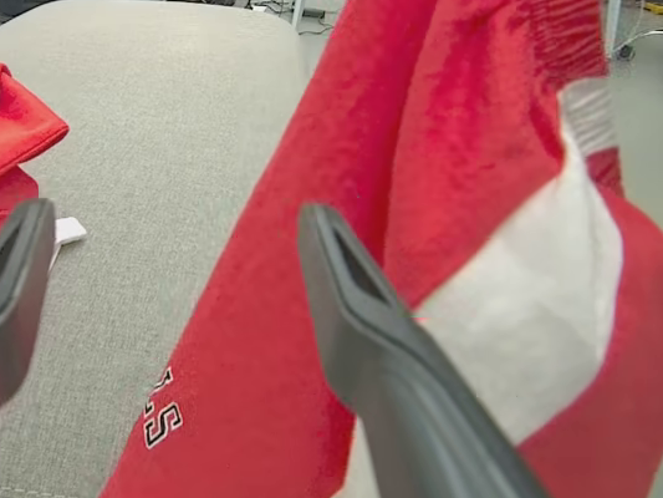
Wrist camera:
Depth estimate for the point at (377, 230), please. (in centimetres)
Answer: 15.4 centimetres
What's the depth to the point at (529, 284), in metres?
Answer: 0.137 metres
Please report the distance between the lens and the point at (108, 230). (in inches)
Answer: 15.7 inches
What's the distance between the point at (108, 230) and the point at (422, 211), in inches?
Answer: 12.1 inches
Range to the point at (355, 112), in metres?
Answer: 0.149 metres
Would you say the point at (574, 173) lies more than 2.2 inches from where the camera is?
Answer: yes
